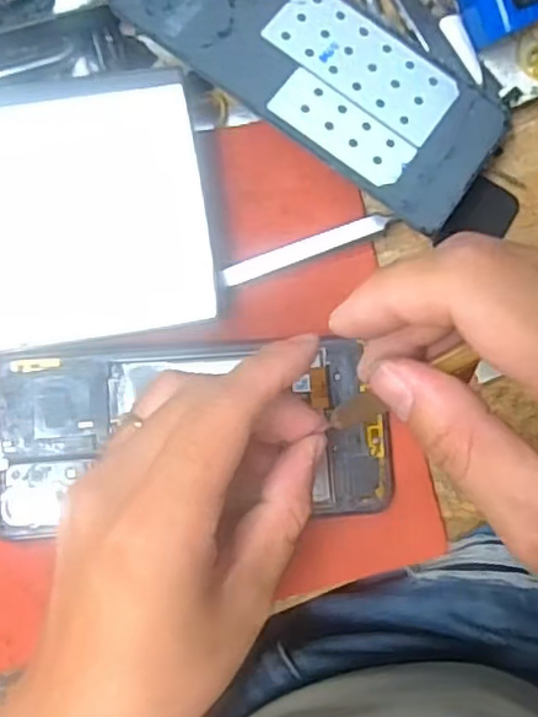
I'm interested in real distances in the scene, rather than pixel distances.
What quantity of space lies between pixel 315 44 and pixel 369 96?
0.03 metres

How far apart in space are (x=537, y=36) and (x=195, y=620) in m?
0.29

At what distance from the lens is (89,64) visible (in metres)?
0.33

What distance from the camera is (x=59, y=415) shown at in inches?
11.94

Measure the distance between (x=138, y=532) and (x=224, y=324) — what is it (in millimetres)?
125

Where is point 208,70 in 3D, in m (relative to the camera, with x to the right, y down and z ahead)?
(-0.024, -0.115, 0.302)

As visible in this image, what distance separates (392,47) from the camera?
314 millimetres

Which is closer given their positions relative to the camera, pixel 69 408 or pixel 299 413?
pixel 299 413

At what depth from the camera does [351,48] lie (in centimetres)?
31.1

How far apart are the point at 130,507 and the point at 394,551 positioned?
0.13m

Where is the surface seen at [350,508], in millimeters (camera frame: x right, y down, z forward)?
(34, 63, 303)

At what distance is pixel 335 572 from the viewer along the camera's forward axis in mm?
305

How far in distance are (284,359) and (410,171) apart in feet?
0.37

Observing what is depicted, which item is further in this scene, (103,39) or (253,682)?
(253,682)

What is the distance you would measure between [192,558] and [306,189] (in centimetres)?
17.7

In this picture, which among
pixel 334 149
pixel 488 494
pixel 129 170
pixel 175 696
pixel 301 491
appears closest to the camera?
pixel 488 494

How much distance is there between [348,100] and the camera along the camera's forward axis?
0.30m

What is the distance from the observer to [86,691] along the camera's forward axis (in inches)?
8.92

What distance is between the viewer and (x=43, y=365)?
30.7 cm

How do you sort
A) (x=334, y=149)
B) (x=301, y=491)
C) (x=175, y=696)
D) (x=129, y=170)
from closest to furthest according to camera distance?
(x=175, y=696) → (x=301, y=491) → (x=334, y=149) → (x=129, y=170)

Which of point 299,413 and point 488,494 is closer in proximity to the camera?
point 488,494

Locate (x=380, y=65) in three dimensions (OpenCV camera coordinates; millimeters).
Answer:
(47, -123, 311)

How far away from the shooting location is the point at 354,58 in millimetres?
310
